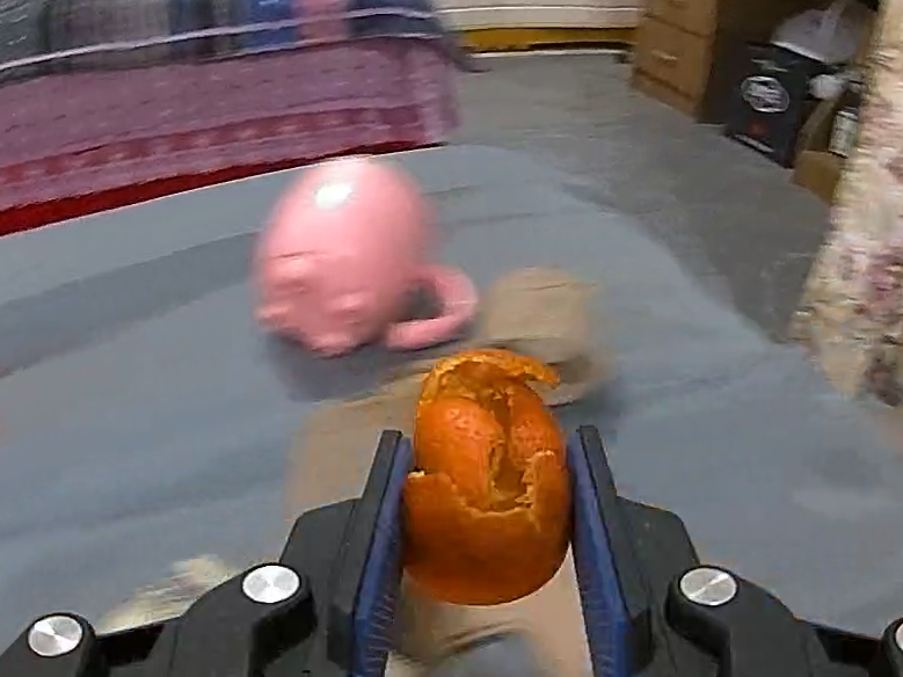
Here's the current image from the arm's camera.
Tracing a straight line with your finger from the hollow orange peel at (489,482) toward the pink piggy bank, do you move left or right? left
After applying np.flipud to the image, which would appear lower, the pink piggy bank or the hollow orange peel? the pink piggy bank
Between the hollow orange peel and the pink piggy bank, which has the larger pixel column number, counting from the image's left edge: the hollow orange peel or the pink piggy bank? the hollow orange peel
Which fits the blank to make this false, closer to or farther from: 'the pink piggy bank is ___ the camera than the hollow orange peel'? closer to
